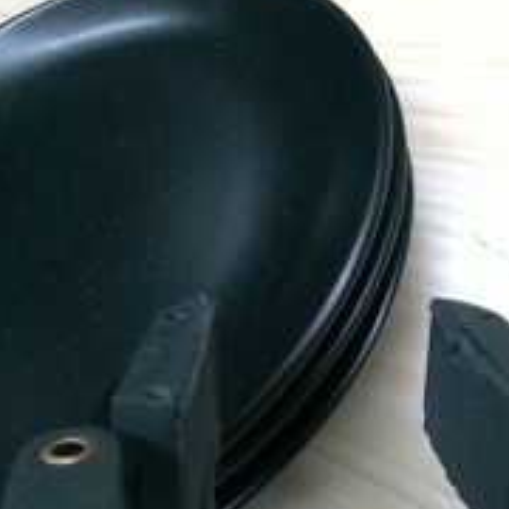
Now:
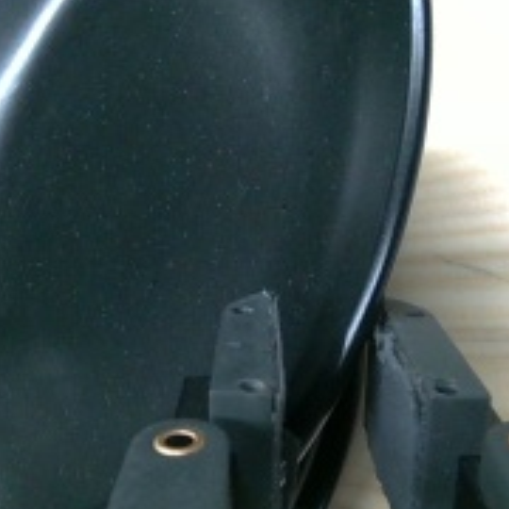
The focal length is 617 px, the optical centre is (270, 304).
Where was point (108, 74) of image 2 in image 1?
out of view
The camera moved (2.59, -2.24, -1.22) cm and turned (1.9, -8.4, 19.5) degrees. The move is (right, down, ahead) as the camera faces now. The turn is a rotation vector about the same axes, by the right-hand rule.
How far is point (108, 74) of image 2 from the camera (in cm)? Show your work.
In image 1: out of view, so can't triangulate
Depth ~ 21.3 cm
